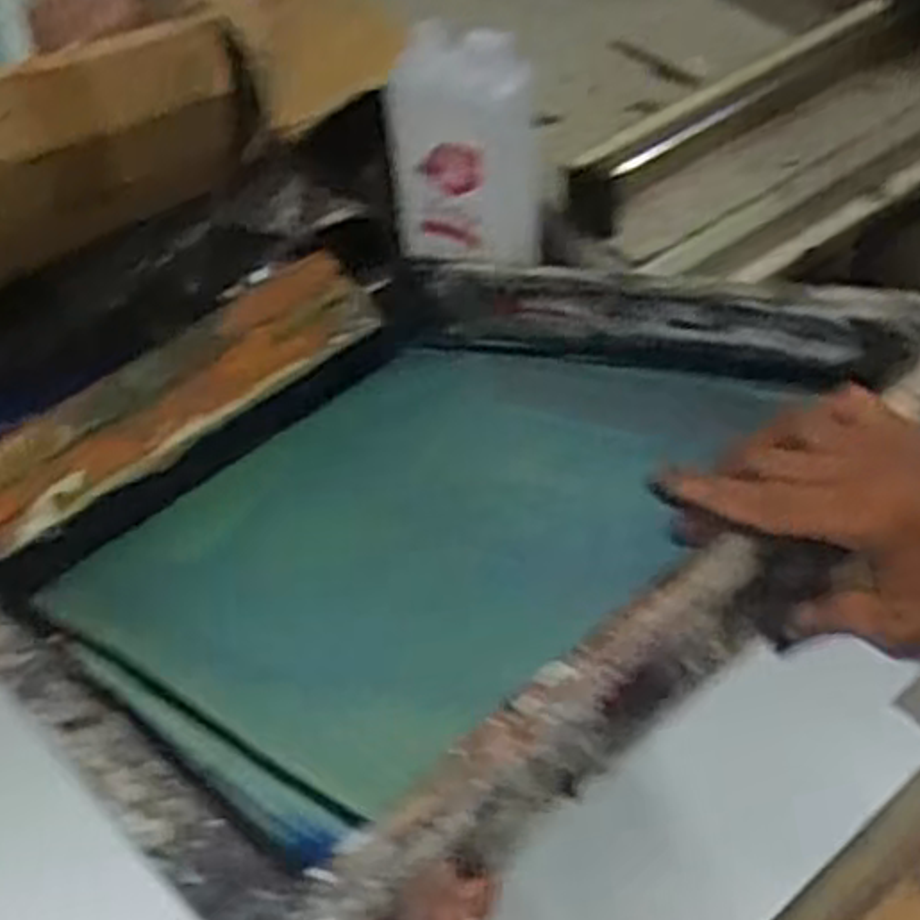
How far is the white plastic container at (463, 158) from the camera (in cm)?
89.9
